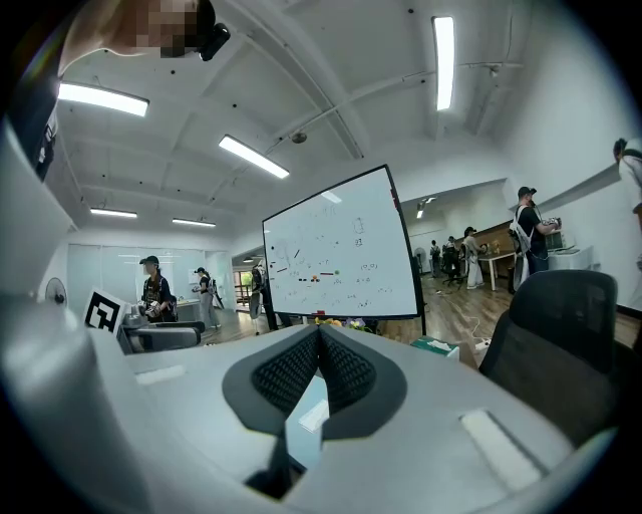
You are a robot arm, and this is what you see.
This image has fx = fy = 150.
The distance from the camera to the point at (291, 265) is 1.2 m.
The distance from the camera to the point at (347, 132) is 2.3 m.
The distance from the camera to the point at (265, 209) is 4.4 m.
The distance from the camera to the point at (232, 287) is 5.2 m.
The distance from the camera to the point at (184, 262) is 4.1 m.
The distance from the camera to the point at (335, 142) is 2.8 m.
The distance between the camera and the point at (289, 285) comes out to 1.2 m.
